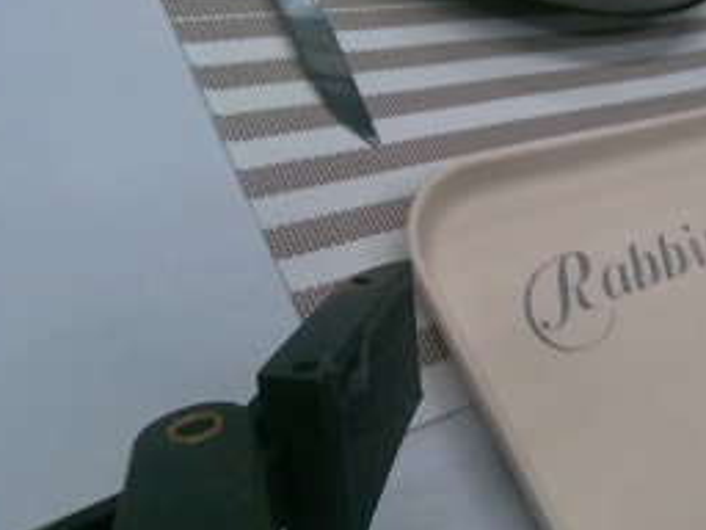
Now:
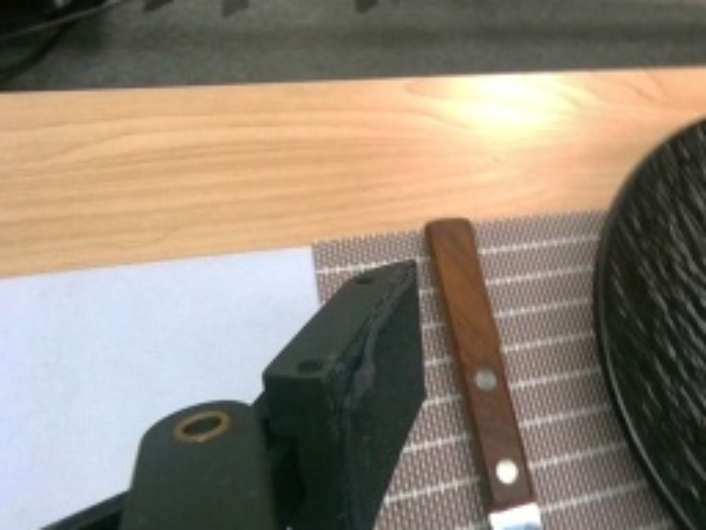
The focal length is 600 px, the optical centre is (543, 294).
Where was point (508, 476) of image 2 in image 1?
out of view
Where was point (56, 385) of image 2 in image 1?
out of view
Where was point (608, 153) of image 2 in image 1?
out of view
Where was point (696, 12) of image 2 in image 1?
out of view
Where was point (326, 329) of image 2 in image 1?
on the gripper
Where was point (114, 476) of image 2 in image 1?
out of view
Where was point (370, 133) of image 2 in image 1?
out of view
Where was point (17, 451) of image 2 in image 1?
out of view
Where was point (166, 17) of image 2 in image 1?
out of view
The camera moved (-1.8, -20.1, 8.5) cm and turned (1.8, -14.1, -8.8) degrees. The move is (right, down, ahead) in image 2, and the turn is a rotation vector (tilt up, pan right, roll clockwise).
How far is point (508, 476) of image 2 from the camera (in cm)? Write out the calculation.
In image 1: out of view, so can't triangulate
Depth ~ 16.2 cm
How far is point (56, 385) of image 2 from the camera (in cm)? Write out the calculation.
In image 1: out of view, so can't triangulate
Depth ~ 16.3 cm
